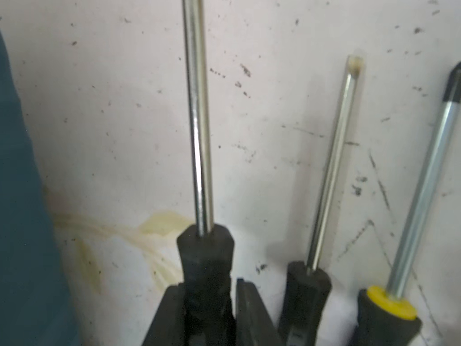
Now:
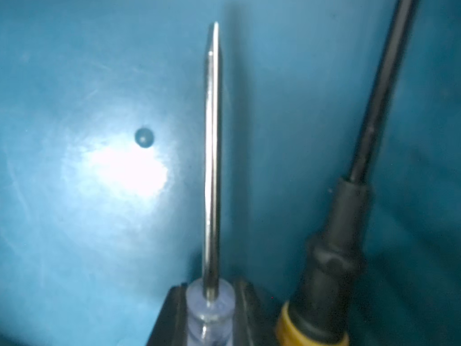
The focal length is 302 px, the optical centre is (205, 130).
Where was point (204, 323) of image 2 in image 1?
moved
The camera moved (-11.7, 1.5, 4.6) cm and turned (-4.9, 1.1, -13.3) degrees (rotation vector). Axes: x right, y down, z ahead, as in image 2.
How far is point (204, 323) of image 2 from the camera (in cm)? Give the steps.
Match in image 1: it moved, so can't triangulate
Depth by eye: about 7.8 cm
